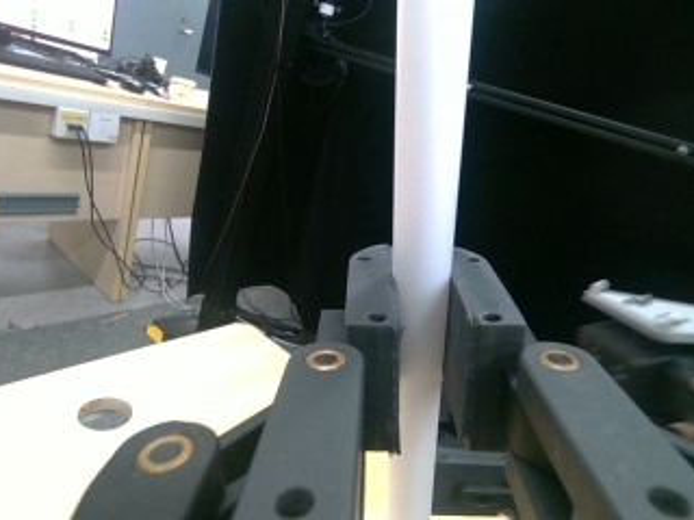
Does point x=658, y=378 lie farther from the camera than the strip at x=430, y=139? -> Yes.
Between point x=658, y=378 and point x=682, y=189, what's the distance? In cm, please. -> 89.2 centimeters.
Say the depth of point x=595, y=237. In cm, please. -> 101.9 centimeters.
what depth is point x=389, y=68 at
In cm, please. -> 126.2 centimeters.
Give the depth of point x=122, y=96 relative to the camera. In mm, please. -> 1454 millimeters.
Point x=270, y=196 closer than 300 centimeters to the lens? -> Yes.
